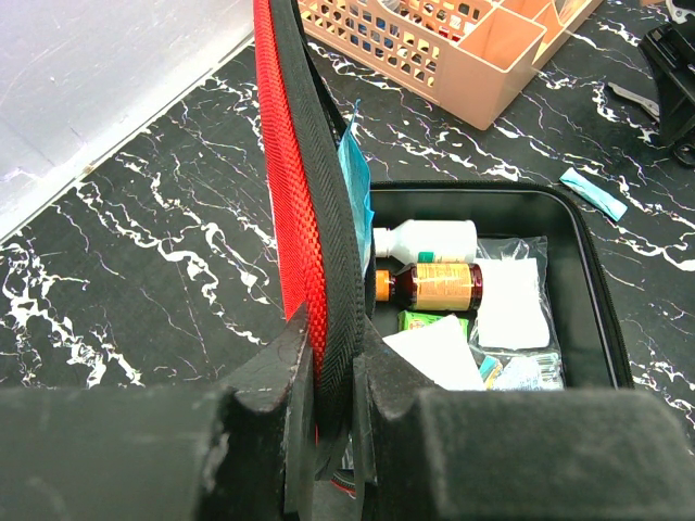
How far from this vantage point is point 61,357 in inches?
16.62

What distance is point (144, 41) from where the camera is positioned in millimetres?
506

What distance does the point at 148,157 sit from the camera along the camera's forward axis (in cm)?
52.0

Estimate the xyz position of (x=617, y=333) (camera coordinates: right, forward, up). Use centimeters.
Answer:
(20.7, 31.4, -5.3)

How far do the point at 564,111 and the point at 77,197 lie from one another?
596 millimetres

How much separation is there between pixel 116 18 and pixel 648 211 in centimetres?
62.2

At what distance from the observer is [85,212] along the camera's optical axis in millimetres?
492

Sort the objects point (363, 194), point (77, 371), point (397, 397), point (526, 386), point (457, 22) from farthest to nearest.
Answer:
1. point (457, 22)
2. point (77, 371)
3. point (526, 386)
4. point (363, 194)
5. point (397, 397)

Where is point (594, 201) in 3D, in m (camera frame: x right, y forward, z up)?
(0.276, 0.457, 0.067)

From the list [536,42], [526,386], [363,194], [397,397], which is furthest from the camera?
[536,42]

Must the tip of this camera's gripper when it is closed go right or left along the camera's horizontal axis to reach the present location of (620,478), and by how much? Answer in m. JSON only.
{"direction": "right", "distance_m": 0.022}

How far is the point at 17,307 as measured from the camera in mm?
446

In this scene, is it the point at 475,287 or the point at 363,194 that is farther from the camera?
the point at 475,287

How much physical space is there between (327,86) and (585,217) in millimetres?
349

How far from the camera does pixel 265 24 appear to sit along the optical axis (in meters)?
0.143

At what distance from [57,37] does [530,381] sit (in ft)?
1.870

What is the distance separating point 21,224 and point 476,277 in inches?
20.03

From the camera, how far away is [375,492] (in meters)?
0.066

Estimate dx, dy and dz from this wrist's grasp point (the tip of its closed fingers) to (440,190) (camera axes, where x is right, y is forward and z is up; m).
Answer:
(0.093, 0.238, 0.085)

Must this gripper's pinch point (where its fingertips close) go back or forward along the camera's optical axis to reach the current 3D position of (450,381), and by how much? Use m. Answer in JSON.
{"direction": "forward", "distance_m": 0.195}

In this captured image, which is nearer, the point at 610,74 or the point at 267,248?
the point at 267,248

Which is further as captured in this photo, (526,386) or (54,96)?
(54,96)

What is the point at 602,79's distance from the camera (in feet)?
1.751

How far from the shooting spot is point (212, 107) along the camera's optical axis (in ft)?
1.797

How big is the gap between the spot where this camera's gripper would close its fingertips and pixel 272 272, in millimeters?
307

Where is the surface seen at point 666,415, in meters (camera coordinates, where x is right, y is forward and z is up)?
(0.026, 0.033, -0.012)

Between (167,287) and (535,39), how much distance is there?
18.50 inches
